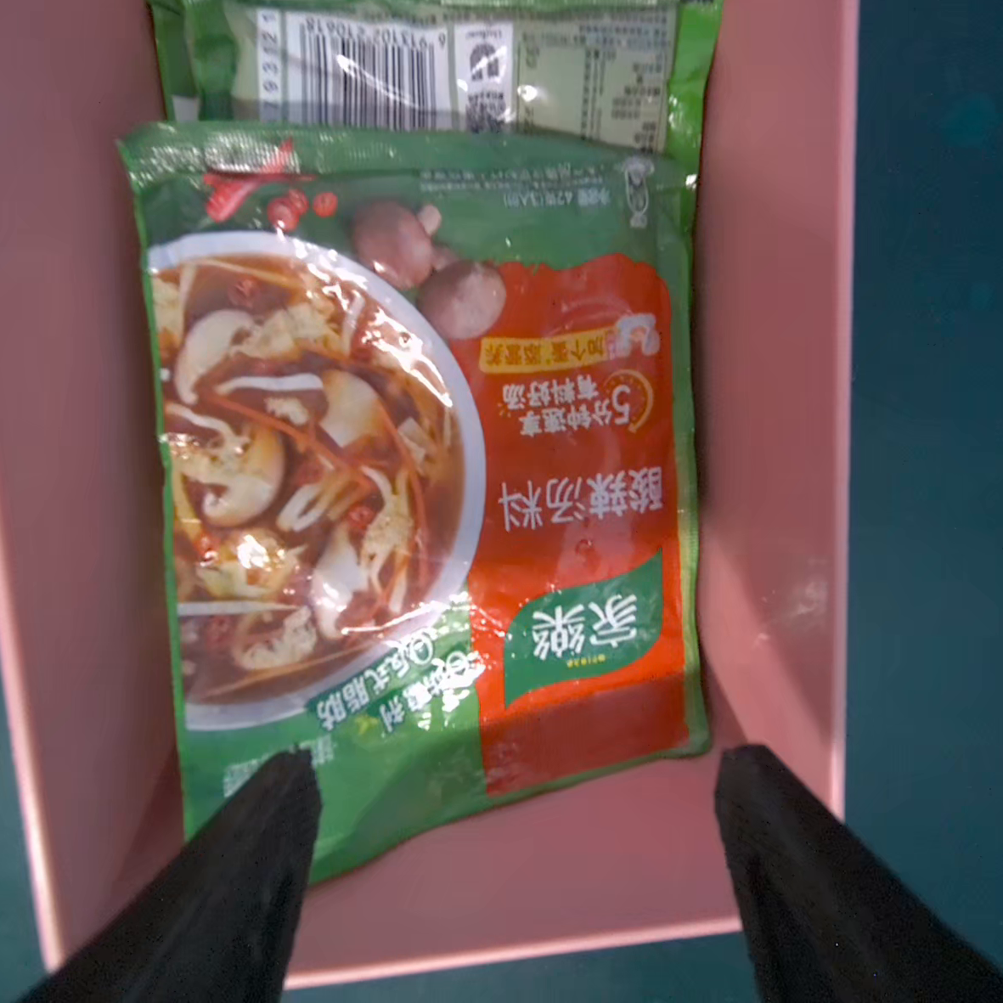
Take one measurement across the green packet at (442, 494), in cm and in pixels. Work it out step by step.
Real size ≈ 13.7 cm
Edges: (163, 503), (695, 486)
Size in the image = sqrt((695 - 163)^2 + (503 - 486)^2) = 532 px
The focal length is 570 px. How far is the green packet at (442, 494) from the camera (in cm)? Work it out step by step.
Distance = focal length * real size / size in the image = 570 * 13.7 / 532 = 14.7 cm
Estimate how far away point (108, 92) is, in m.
0.133
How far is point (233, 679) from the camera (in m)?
0.137
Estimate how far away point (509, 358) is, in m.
0.147
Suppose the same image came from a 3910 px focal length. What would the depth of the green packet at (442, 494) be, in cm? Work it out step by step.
Distance = focal length * real size / size in the image = 3910 * 13.7 / 532 = 100.7 cm
